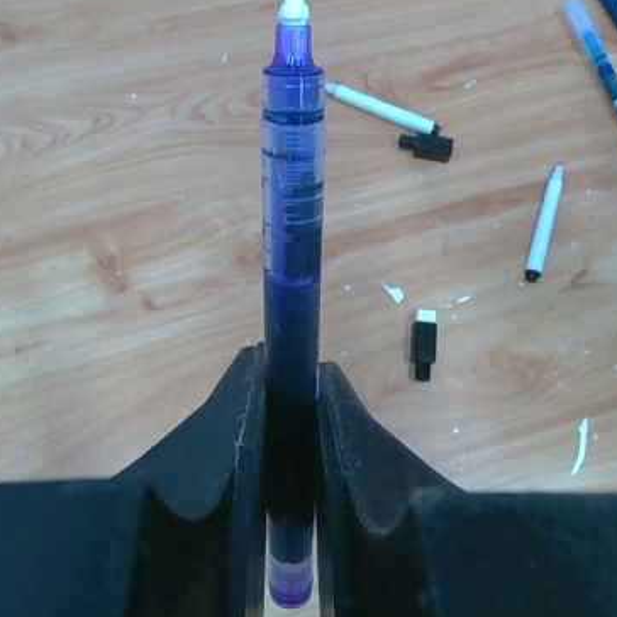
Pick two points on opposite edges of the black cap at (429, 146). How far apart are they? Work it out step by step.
Real size ≈ 3.4 cm
Edges: (398, 142), (452, 150)
Size in the image = √((452 - 398)² + (150 - 142)²) = 55 px
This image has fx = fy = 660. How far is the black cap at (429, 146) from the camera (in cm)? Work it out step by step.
Depth = focal length × real size / size in the image = 660 × 3.4 / 55 = 40.8 cm
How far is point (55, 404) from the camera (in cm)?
36.2
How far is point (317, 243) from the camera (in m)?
0.11
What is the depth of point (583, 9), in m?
0.47
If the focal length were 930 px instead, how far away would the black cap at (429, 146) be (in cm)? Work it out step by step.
Depth = focal length × real size / size in the image = 930 × 3.4 / 55 = 57.5 cm
